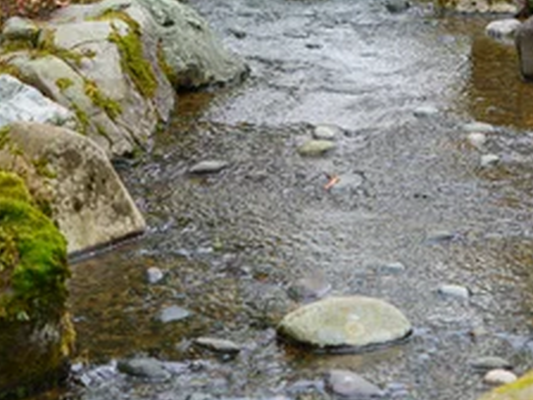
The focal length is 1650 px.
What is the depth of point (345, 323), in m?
4.13
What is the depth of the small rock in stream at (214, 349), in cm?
410.9
